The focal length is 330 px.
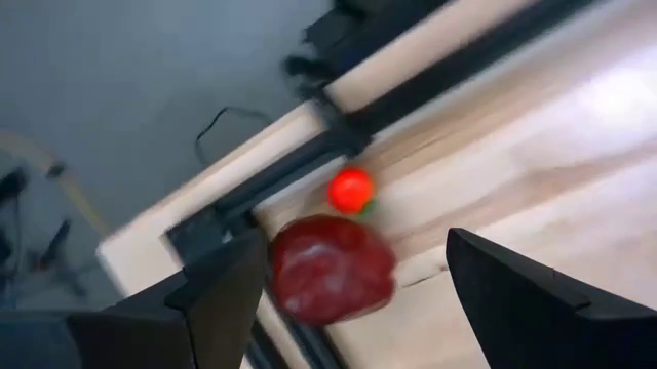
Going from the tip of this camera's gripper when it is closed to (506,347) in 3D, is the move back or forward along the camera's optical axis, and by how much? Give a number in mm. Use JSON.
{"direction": "back", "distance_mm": 33}

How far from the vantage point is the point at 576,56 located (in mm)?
193

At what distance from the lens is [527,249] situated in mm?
227

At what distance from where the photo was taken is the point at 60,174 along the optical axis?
1541 mm

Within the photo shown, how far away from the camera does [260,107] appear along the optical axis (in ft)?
3.866

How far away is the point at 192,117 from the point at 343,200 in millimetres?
1202

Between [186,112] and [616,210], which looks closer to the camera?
[616,210]

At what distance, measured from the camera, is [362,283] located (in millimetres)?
205

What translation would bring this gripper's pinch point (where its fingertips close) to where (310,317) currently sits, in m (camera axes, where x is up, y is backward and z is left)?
(-0.061, -0.094, 0.022)

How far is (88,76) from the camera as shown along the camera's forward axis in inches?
53.59

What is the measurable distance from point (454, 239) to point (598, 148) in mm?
166

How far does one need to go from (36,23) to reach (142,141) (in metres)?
0.670

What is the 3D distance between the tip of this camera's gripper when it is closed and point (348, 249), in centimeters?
9.8

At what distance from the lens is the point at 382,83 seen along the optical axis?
22.7 cm

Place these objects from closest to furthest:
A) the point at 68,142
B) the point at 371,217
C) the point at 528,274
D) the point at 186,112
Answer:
the point at 528,274 < the point at 371,217 < the point at 186,112 < the point at 68,142

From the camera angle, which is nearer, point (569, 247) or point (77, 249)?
point (569, 247)

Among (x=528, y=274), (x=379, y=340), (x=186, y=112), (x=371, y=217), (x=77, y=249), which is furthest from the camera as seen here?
(x=77, y=249)

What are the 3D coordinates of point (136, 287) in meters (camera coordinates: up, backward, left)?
(-0.104, -0.341, 0.201)

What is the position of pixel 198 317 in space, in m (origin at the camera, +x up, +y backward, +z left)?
(-0.024, -0.062, 0.025)

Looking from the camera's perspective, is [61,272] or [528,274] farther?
[61,272]

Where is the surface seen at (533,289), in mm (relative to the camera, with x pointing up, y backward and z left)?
(-21, -67, -41)

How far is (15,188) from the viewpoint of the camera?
1646mm

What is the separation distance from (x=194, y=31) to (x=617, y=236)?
1321 mm

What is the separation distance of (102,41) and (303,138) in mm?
1479

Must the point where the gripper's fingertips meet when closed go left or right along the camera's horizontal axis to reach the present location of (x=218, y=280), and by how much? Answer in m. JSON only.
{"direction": "left", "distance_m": 0.034}

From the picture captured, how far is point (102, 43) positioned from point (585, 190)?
1.637 metres

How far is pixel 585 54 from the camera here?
192mm
